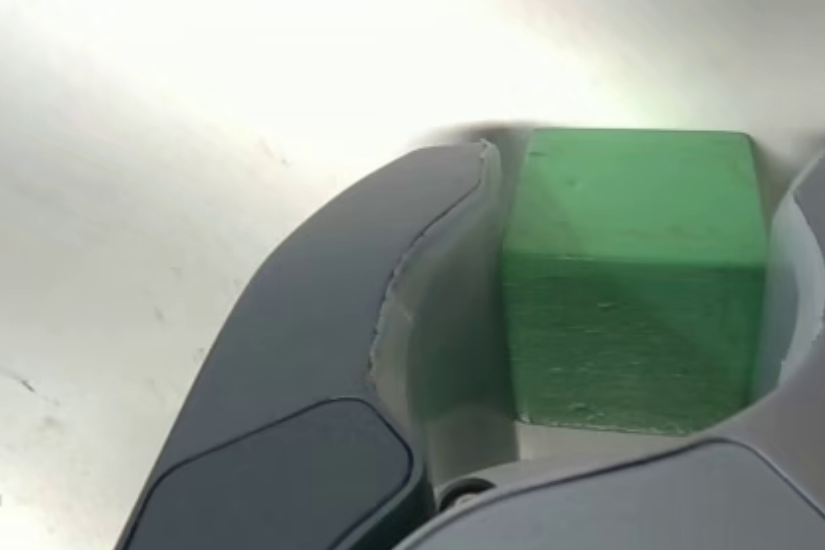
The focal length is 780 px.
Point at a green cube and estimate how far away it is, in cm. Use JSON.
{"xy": [634, 281], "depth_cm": 11.3}
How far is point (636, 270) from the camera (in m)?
0.112
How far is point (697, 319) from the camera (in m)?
0.114
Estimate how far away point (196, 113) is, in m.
0.159
